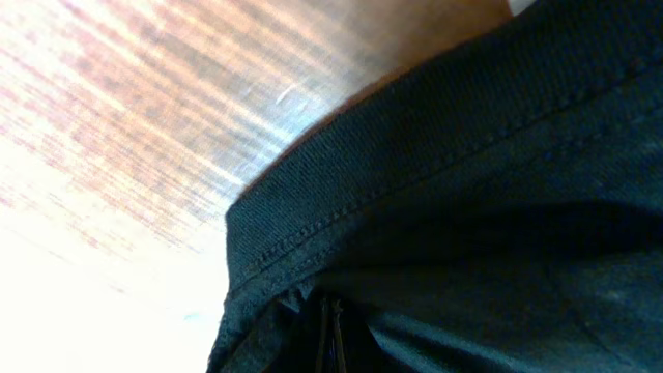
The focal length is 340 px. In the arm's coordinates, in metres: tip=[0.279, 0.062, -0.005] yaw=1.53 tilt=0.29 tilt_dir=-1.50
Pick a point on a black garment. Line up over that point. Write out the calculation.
Black garment: at (461, 208)
Spot straight below the gripper: (333, 295)
Offset right in the image ~ 0.030 m
Offset up in the image ~ 0.033 m
Image right, in the arm's axes = (cos(yaw), sin(yaw)) = (cos(1.53), sin(1.53)) = (0.041, 0.999)
Image up, in the arm's axes = (-sin(yaw), cos(yaw)) = (-0.999, 0.041)
Move = offset right * image right + offset up * image up = 0.030 * (0.041, 0.999) + 0.033 * (-0.999, 0.041) = (-0.032, 0.031) m
Goal = tip + move = (0.279, 0.062) + (-0.032, 0.031) = (0.247, 0.093) m
Length of the move = sqrt((-0.032)**2 + 0.031**2) = 0.045 m
Already lined up (within 0.02 m)? 0.045 >= 0.02, so no
